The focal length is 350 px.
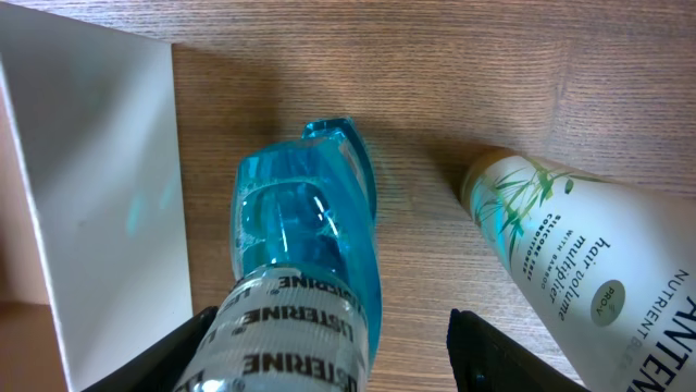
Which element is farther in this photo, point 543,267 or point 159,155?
point 159,155

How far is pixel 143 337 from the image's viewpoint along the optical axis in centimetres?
18.4

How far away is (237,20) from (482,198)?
0.161 meters

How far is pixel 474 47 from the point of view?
0.191 metres

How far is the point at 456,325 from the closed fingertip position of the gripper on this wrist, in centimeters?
2.9

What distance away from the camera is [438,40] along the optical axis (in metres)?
0.191

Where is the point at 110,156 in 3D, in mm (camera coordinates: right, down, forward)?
(-102, -17, 152)

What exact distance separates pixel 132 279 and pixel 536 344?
10.03 inches

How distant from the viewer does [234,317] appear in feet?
0.209

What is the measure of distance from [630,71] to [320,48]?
0.556 feet

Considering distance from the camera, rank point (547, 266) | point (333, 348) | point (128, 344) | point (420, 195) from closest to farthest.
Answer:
point (333, 348)
point (547, 266)
point (128, 344)
point (420, 195)

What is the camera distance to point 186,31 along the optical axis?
19.7 cm

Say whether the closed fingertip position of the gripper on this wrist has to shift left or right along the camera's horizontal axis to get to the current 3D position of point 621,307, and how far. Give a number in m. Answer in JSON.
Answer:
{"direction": "right", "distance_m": 0.068}

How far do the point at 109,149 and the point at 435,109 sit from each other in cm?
16.4

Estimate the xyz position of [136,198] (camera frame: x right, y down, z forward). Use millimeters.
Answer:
(-103, 2, 174)

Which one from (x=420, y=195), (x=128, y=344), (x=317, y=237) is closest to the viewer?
(x=317, y=237)

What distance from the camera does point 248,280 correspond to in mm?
74

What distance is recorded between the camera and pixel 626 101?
0.638 feet

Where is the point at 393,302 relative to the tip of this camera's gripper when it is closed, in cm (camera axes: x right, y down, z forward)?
(3.3, 3.8, 14.3)

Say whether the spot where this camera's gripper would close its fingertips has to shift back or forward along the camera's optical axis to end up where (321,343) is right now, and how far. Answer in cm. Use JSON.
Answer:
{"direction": "back", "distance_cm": 3.5}

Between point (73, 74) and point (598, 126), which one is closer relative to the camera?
point (73, 74)

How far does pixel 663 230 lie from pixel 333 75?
16.1 centimetres

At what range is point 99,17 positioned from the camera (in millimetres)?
198

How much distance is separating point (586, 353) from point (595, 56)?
0.166 meters

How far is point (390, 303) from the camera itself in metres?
0.239

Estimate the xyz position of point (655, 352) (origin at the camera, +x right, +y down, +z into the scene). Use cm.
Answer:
(6.8, 3.5, 7.7)

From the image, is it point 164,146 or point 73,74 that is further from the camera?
point 164,146
